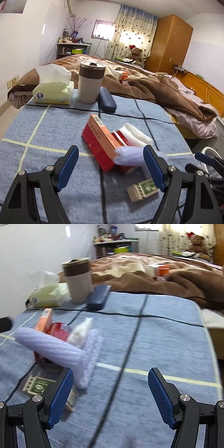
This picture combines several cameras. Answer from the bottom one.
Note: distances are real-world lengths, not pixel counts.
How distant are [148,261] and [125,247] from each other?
1276mm

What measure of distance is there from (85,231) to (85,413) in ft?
8.204

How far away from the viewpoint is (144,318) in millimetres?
316

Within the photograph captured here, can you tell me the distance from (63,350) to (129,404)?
0.363 ft

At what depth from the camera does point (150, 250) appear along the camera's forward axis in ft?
7.186

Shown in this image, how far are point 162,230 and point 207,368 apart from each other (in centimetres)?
262.2

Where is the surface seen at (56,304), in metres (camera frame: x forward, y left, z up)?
(0.418, 0.178, 0.102)

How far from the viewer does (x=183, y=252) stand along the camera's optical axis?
1.785 meters

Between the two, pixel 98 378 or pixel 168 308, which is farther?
pixel 168 308

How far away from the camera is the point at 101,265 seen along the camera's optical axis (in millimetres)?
940

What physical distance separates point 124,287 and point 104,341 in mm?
390

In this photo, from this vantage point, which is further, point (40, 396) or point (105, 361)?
point (105, 361)

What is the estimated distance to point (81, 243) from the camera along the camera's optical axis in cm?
182.6

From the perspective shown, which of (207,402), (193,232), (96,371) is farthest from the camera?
(193,232)

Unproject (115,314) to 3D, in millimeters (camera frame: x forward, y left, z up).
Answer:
(346, -8, 54)

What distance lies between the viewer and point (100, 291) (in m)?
0.418

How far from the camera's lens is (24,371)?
222mm

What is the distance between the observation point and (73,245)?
1.703 metres

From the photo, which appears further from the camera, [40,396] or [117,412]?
[117,412]

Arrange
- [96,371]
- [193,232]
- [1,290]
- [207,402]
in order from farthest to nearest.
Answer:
1. [193,232]
2. [1,290]
3. [96,371]
4. [207,402]

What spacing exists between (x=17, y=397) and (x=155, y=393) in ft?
0.710

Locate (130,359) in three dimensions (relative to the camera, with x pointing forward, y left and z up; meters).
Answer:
(0.228, -0.031, -0.039)

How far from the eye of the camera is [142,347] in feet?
0.807
